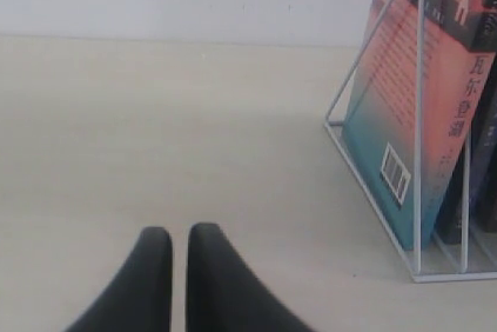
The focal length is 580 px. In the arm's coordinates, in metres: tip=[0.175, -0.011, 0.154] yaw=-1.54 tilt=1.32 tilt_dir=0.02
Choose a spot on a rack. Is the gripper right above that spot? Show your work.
Rack: at (417, 118)
Going straight down, the gripper lands: below the image
Offset right in the image ~ 0.163 m
Offset up in the image ~ 0.245 m
Image right, in the arm's axes = (cos(yaw), sin(yaw)) = (cos(-1.54), sin(-1.54)) = (0.031, -1.000)
Image up, in the arm's axes = (-sin(yaw), cos(yaw)) = (1.000, 0.031)
Move = offset right * image right + offset up * image up = 0.163 * (0.031, -1.000) + 0.245 * (1.000, 0.031) = (0.250, -0.155) m
New position = tip + move = (0.175, -0.011) + (0.250, -0.155) = (0.425, -0.166) m
Length of the move = sqrt(0.250**2 + (-0.155)**2) = 0.294 m
Lined up (within 0.02 m)? 0.294 >= 0.02, so no
